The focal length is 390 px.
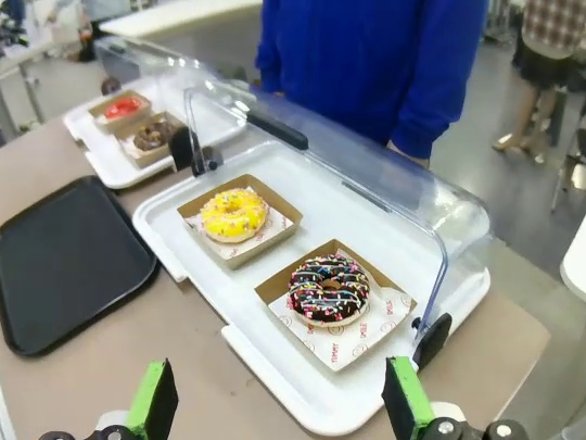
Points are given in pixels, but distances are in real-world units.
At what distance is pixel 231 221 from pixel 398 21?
41.6cm

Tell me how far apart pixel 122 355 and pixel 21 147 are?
758 millimetres

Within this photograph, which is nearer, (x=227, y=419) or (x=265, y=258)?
(x=227, y=419)

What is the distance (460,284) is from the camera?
0.36 meters

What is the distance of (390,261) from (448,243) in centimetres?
21.4

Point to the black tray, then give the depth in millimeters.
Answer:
(64,263), 538 millimeters

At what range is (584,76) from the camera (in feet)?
6.66

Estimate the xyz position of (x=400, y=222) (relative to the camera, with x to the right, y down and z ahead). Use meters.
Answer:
(0.152, 0.002, 0.540)

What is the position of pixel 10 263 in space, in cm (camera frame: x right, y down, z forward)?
(-48.5, 6.6, 54.6)

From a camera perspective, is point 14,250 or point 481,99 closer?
point 14,250

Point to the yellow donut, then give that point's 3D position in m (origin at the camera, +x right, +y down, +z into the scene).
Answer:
(233, 212), at (-0.086, -0.011, 0.565)

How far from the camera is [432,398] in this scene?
36.7cm

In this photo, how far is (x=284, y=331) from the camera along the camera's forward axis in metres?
0.44

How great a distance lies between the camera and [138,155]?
2.380 feet

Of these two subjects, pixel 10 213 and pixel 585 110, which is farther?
pixel 585 110

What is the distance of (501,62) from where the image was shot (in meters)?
3.73

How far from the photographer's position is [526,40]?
1.81m

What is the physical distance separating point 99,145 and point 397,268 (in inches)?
26.57

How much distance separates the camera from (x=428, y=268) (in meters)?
0.49
